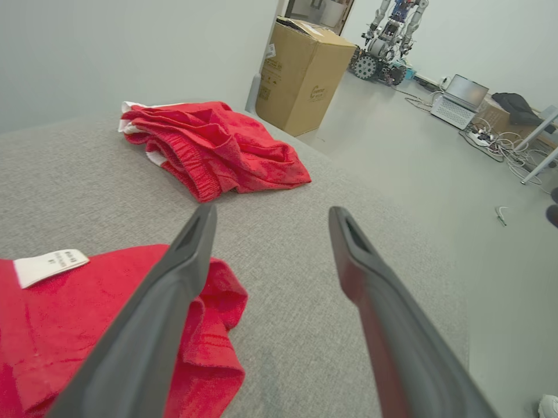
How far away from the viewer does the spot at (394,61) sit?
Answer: Maybe 250 cm.
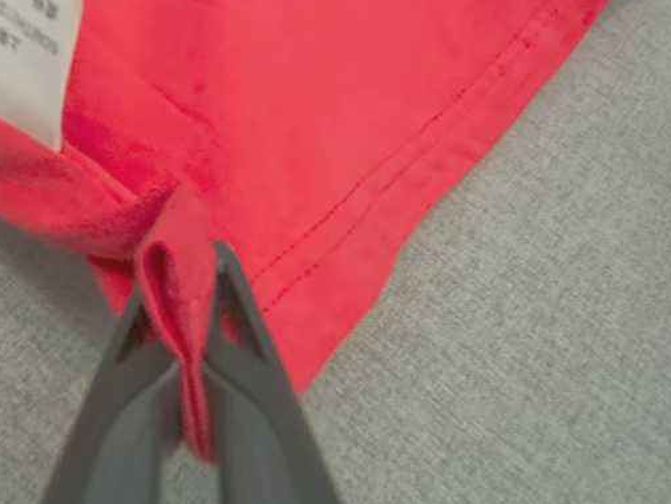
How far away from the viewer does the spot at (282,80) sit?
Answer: Maybe 17 cm.
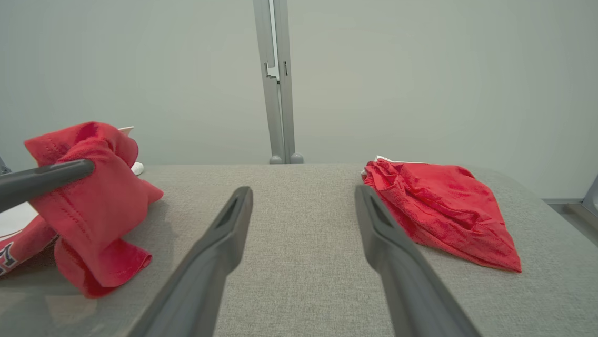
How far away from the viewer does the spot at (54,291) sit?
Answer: Maybe 24 cm.
